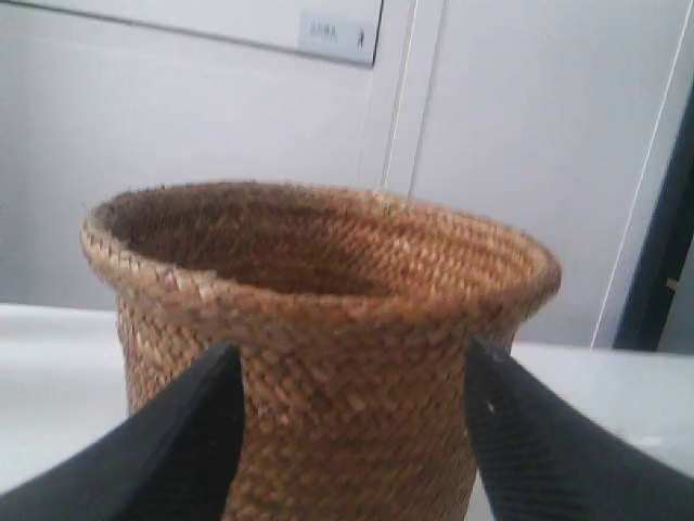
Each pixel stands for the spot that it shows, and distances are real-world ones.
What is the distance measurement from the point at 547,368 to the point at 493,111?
492mm

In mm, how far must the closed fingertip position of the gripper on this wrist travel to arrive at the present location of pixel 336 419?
113

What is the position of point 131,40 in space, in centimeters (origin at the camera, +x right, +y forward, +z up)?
(-36.6, 92.5, 33.6)

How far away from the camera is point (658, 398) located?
2.329 ft

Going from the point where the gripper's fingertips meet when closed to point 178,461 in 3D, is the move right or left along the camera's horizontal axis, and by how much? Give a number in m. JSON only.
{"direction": "left", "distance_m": 0.027}

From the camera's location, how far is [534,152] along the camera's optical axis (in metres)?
1.03

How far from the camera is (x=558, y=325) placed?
112.4 centimetres

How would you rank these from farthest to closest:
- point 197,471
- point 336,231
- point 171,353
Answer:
point 336,231
point 171,353
point 197,471

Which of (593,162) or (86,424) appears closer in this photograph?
(86,424)

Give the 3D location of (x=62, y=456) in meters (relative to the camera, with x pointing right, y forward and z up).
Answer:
(-0.229, 0.437, -0.178)

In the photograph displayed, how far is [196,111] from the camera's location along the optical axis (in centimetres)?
96.4

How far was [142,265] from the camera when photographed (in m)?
0.21

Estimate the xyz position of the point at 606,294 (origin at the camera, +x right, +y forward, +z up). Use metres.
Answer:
(0.546, 1.123, -0.121)

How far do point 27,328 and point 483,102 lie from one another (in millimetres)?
815

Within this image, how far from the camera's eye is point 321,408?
0.22 meters

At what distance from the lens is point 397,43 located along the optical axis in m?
0.96

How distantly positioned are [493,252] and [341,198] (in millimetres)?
135

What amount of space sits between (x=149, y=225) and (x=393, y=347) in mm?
203

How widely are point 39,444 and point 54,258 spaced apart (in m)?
0.64

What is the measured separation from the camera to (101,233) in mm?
249

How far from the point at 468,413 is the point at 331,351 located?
9.4 centimetres

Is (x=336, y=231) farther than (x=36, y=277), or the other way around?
(x=36, y=277)

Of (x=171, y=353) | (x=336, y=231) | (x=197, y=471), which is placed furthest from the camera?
(x=336, y=231)

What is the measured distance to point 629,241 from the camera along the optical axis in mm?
1100

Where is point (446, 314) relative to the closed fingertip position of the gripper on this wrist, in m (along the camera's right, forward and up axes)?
(0.038, 0.092, 0.001)

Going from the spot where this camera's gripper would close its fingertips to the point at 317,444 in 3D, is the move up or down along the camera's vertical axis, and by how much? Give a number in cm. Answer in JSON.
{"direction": "down", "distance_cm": 5.6}
